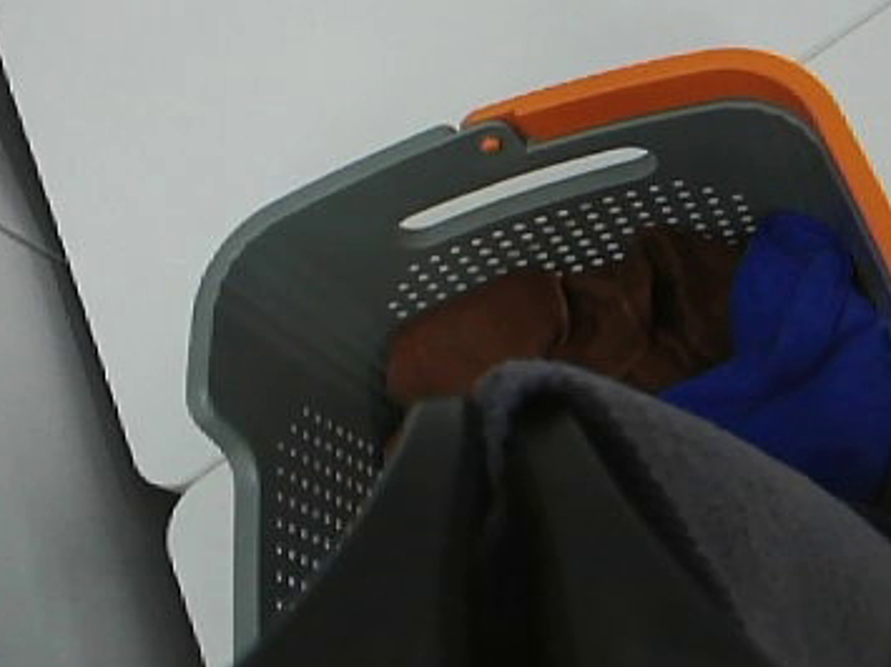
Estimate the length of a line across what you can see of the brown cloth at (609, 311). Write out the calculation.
True size ≈ 14.6 cm
Opposite edges: (407, 322), (725, 306)
Size in the image = sqrt((725 - 407)^2 + (322 - 306)^2) = 318 px
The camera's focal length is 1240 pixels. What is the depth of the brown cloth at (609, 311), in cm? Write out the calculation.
Depth = focal length * true size / size in the image = 1240 * 14.6 / 318 = 56.9 cm
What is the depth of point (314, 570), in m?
0.51
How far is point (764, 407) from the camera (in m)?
0.52
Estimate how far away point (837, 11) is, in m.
0.67
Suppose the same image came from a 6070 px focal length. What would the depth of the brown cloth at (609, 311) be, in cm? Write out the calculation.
Depth = focal length * true size / size in the image = 6070 * 14.6 / 318 = 278.7 cm
